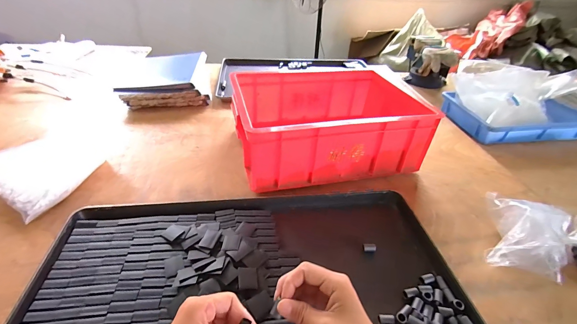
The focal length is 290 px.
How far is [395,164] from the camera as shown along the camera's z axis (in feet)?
2.081

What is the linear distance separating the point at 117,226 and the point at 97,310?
0.479ft

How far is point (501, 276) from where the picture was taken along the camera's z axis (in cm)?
46.1

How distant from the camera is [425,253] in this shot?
18.97 inches

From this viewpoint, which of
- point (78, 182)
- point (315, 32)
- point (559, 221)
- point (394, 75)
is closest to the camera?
point (559, 221)

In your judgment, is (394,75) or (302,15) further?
(302,15)

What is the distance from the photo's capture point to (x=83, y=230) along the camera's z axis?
1.548 ft

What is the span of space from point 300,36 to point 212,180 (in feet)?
7.091

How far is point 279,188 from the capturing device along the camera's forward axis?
58.7 centimetres

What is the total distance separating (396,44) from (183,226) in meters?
2.256

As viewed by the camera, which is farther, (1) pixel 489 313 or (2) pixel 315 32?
(2) pixel 315 32

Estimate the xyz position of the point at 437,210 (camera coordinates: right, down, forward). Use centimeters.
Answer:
(29.2, 9.6, 57.4)

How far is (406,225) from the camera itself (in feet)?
1.723

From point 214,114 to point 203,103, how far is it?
0.064 metres

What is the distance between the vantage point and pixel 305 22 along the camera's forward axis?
7.752 feet

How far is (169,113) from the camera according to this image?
848 millimetres

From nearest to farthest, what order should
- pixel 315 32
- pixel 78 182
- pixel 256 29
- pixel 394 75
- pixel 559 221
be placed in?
pixel 559 221
pixel 78 182
pixel 394 75
pixel 315 32
pixel 256 29

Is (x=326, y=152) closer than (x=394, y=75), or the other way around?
(x=326, y=152)

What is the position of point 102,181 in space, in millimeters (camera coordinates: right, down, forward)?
(-374, 40, 586)

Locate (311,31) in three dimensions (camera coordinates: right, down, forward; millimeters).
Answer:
(182, -1049, 2359)

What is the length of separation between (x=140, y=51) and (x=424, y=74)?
4.517 ft

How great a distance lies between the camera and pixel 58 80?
92.2 centimetres

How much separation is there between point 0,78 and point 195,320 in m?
1.076
